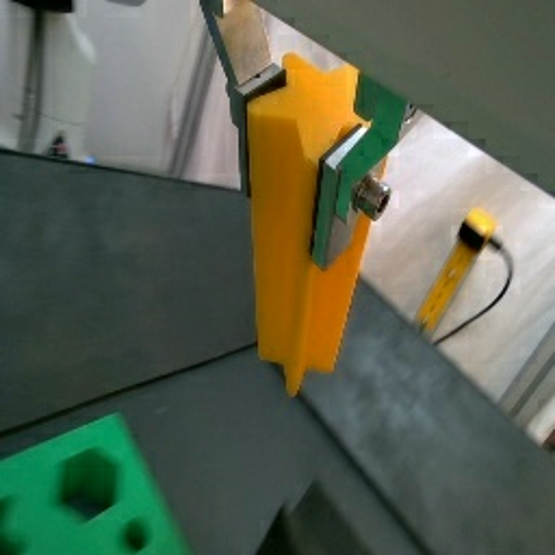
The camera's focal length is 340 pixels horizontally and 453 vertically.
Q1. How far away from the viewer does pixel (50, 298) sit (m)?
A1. About 0.361 metres

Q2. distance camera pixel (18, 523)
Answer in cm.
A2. About 24.3 centimetres

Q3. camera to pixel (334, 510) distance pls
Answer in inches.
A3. About 15.9 inches

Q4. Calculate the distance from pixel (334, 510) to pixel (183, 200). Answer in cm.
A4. About 37.8 centimetres

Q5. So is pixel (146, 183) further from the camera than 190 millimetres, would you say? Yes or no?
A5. Yes

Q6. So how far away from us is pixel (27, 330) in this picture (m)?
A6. About 0.342 metres

